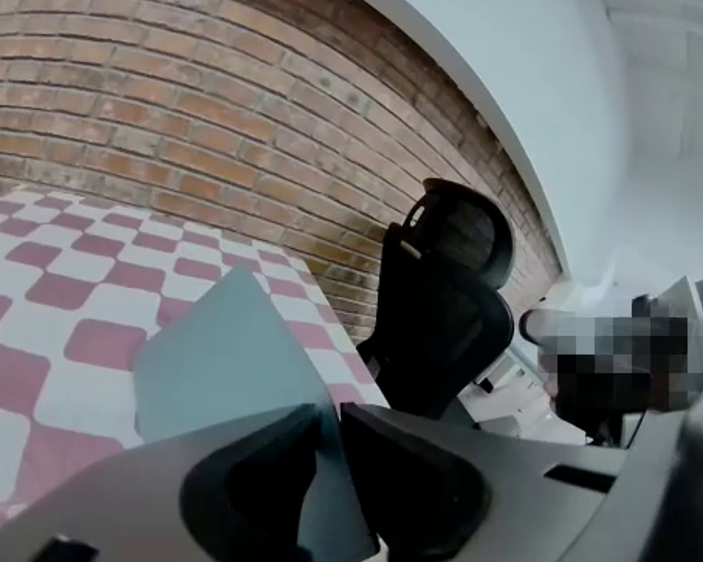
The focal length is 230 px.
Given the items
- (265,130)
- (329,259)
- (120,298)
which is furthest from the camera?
(329,259)

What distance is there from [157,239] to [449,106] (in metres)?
0.881

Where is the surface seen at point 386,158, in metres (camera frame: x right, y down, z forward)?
(0.106, -0.357, 0.644)

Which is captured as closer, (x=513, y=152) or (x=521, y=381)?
(x=513, y=152)

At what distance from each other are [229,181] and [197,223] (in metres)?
0.135

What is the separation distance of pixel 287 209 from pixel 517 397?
128.64 inches

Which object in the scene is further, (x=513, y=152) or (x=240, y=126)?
(x=513, y=152)

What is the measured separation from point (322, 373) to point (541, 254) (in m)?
1.842

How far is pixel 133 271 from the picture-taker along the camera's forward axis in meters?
0.263

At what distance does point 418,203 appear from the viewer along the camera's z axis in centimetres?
50.2

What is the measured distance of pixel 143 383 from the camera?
147mm

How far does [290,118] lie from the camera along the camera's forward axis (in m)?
0.482

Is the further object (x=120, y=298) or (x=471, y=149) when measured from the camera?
(x=471, y=149)

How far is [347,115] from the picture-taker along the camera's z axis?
1.752 feet

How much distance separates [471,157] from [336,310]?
76.2 centimetres

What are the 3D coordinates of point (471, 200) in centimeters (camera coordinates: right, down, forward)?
(23.3, -15.5, 42.2)

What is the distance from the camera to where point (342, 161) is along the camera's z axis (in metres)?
0.596

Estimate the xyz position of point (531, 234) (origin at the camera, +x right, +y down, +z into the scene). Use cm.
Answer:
(110.1, -28.6, 125.3)

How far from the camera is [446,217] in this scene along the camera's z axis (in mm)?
491

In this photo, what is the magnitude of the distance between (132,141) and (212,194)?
0.228 m

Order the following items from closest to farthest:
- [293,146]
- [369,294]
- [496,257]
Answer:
1. [496,257]
2. [293,146]
3. [369,294]

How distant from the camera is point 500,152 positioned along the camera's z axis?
81.9 centimetres

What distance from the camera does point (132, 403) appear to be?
13.4 cm
